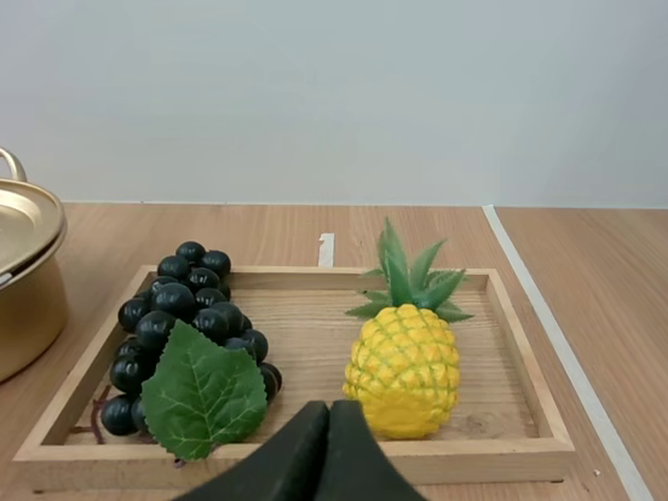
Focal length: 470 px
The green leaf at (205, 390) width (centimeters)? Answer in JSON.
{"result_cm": 5.4}
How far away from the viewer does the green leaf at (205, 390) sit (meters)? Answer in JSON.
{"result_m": 0.215}
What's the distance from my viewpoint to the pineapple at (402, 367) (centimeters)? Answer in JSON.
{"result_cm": 21.8}
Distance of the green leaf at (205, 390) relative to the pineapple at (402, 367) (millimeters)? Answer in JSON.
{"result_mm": 91}
